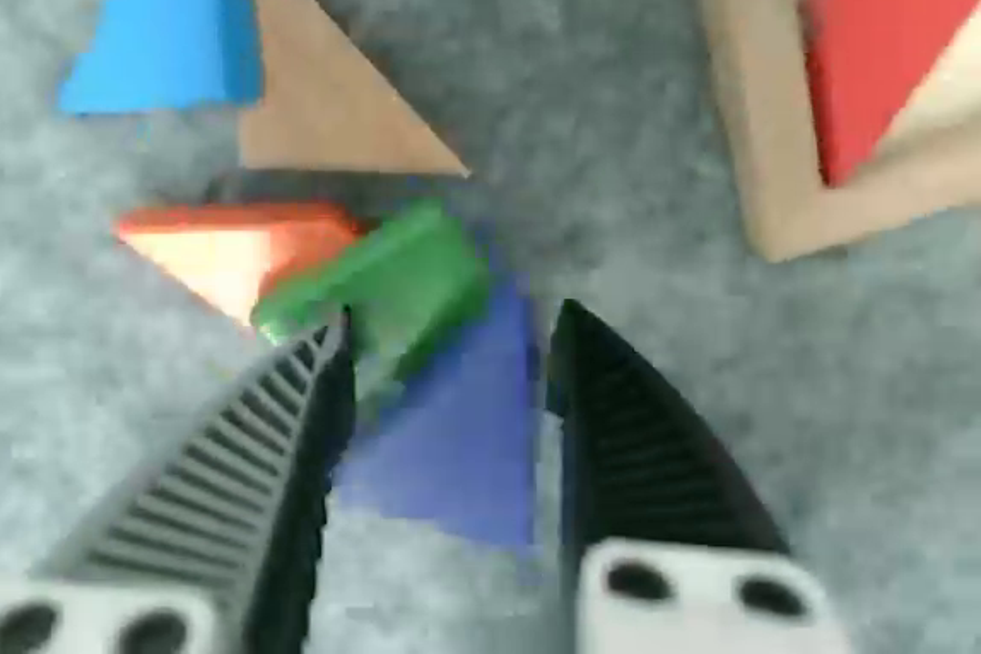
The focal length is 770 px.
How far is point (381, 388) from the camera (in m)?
0.122
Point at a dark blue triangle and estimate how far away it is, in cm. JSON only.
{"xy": [460, 432], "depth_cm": 11.7}
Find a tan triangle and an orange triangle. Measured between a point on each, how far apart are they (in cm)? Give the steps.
Tan triangle: at (322, 91), depth: about 11.2 cm
Orange triangle: at (229, 255), depth: about 12.3 cm
Gap in the image plane: about 2.9 cm
Depth gap = 12.3 - 11.2 = 1.1 cm
Straight-line distance = sqrt(gap in the image plane^2 + depth gap^2) = sqrt(2.9^2 + 1.1^2) = 3.1 cm
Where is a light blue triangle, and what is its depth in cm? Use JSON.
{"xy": [168, 4], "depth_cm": 10.5}
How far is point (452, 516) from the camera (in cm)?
12.1
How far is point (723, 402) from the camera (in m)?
0.151
